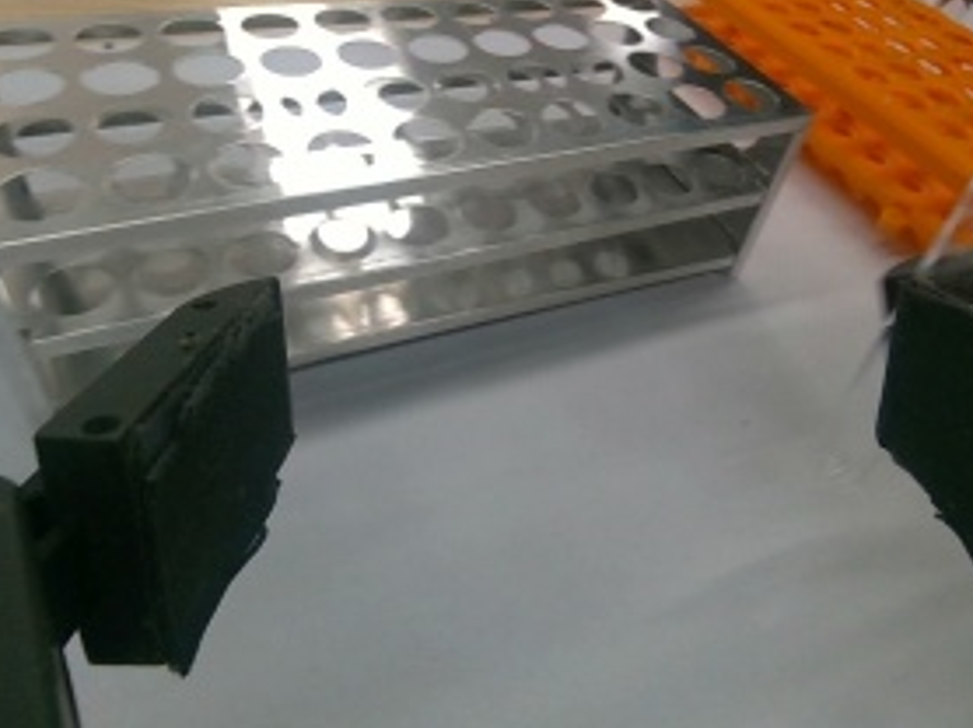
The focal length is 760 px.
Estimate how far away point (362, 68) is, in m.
0.227
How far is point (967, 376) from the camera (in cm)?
8.4
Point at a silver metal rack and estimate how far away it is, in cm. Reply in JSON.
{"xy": [379, 152], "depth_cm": 20.0}
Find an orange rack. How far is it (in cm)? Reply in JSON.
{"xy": [911, 89], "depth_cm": 33.4}
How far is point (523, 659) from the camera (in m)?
0.185
